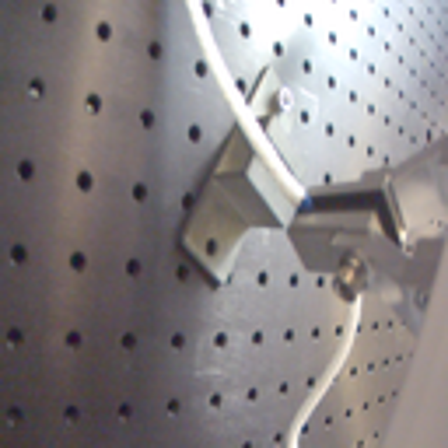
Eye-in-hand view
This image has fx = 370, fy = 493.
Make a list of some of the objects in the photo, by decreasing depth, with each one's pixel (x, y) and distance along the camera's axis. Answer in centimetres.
- metal screw: [285, 99]; 19.5 cm
- metal bracket: [239, 194]; 16.9 cm

